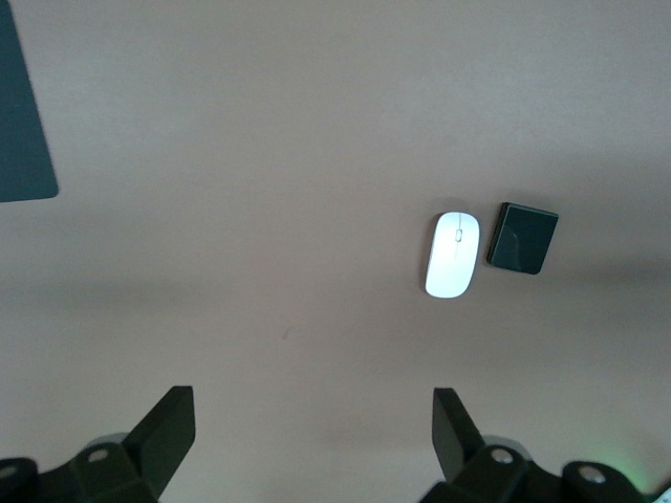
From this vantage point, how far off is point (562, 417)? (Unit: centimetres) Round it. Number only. 61
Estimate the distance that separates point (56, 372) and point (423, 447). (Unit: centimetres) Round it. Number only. 52
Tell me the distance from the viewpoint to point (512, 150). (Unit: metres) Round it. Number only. 0.50
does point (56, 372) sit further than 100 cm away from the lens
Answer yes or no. no
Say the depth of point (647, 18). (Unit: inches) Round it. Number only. 19
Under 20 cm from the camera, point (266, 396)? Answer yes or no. no
